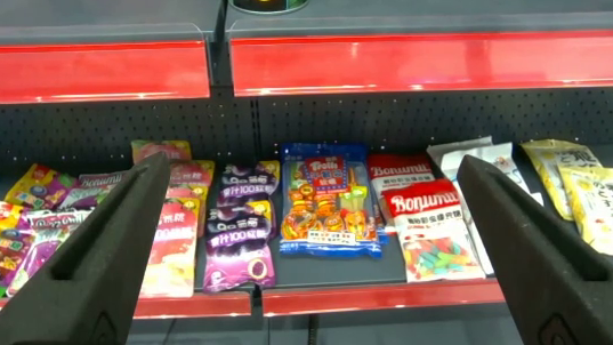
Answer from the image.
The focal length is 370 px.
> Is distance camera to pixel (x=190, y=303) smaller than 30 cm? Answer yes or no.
no
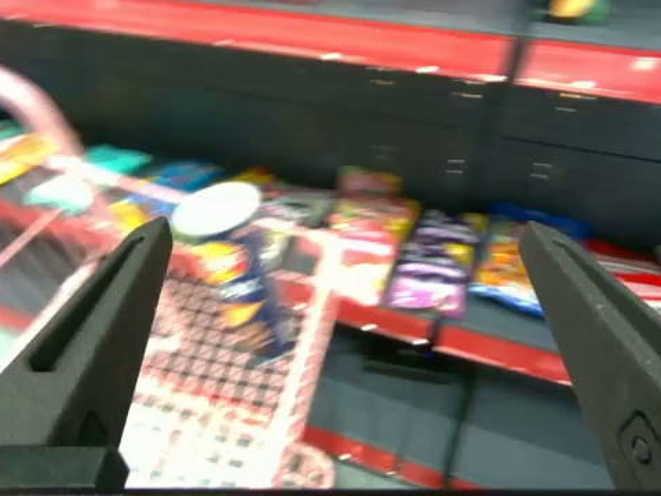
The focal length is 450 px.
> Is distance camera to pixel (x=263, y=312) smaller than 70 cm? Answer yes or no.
yes
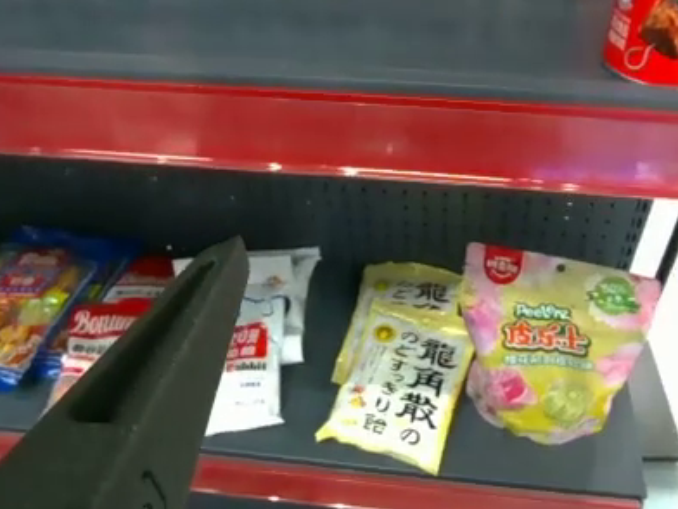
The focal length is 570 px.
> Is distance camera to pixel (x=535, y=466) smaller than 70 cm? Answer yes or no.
yes
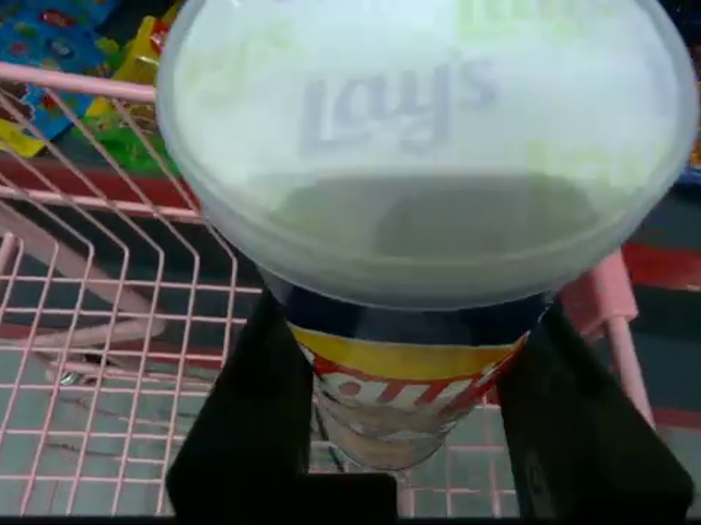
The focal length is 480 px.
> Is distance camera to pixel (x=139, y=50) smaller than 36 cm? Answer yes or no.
no
